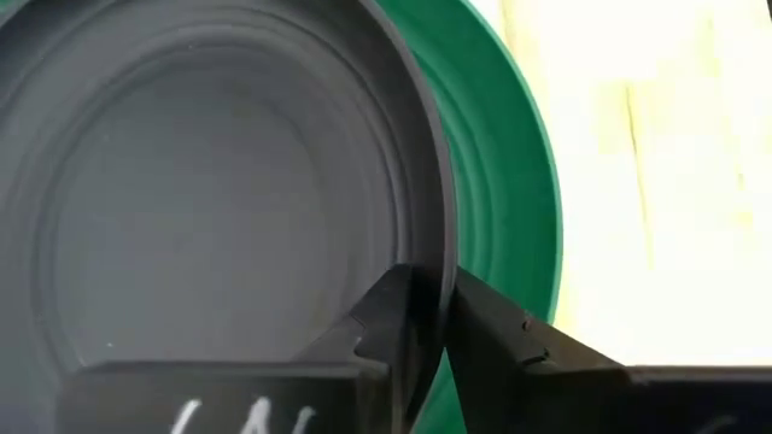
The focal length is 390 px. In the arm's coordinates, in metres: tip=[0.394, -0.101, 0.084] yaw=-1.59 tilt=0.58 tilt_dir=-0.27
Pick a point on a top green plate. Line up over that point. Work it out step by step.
Top green plate: pixel (519, 181)
Going straight down, the gripper lands at: (383, 296)
Gap right in the image ≈ 0.042 m
Gap up in the image ≈ 0.041 m
Image right, in the arm's axes = (cos(yaw), sin(yaw)) = (cos(-1.59), sin(-1.59)) = (-0.019, -1.000)
Image up, in the arm's axes = (-sin(yaw), cos(yaw)) = (1.000, -0.019)
Move = gap right · image right + gap up · image up = 0.042 · (-0.019, -1.000) + 0.041 · (1.000, -0.019) = (0.040, -0.043) m
Target = tip + move = (0.394, -0.101) + (0.040, -0.043) = (0.434, -0.144) m
Distance to move = √(0.040² + (-0.043)²) = 0.059 m
Lined up before the move (within 0.02 m)? 0.059 ≥ 0.02, so no
